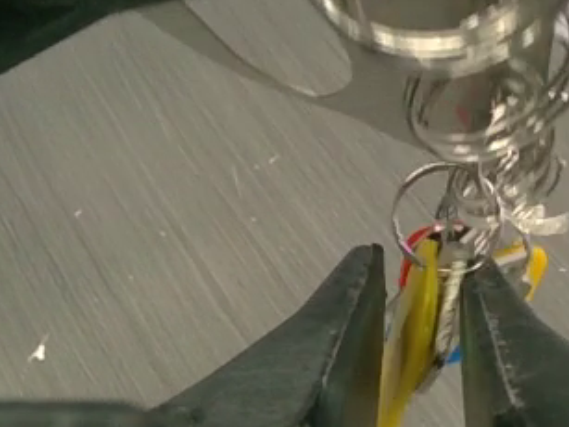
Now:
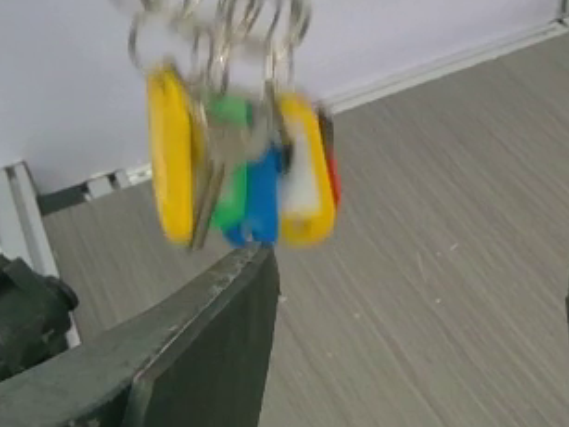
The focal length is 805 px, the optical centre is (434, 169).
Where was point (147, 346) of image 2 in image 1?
on the gripper
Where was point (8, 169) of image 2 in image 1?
out of view
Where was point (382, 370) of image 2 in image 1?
[190, 295]
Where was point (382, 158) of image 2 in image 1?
[198, 55]
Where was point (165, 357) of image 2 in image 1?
on the gripper
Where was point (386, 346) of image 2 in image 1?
[195, 268]
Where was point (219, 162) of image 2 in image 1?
moved
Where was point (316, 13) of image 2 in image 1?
out of view
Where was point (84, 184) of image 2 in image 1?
out of view
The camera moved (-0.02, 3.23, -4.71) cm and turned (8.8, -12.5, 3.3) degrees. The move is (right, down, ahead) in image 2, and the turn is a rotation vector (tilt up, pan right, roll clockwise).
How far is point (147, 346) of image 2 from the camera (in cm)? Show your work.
Match in image 1: it moves with the camera, so can't triangulate
Estimated depth ≈ 9.6 cm
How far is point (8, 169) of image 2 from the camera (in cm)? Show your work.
Match in image 1: out of view, so can't triangulate
Estimated depth ≈ 84.2 cm
